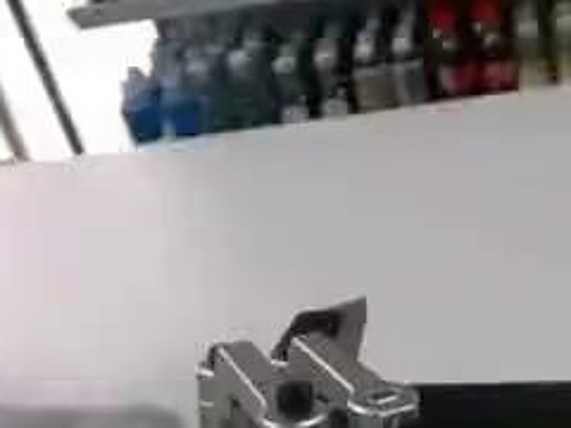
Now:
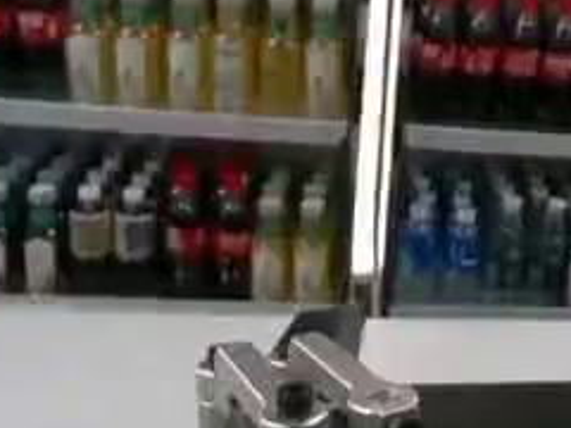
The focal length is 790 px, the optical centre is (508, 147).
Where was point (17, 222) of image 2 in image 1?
[311, 88]
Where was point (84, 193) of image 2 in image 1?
[360, 52]
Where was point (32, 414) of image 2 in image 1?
[448, 175]
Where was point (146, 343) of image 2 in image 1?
[514, 114]
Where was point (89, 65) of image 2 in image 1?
out of view
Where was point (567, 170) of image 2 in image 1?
out of view
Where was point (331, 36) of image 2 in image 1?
out of view
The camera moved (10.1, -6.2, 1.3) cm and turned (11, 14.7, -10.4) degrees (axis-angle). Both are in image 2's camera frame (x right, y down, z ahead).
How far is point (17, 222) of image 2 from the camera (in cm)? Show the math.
Same point in image 1: (311, 88)
Lens distortion: too large to triangulate
Depth ≈ 129.7 cm
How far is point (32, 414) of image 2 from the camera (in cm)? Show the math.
Same point in image 1: (448, 175)
Lens distortion: too large to triangulate
Depth ≈ 45.0 cm
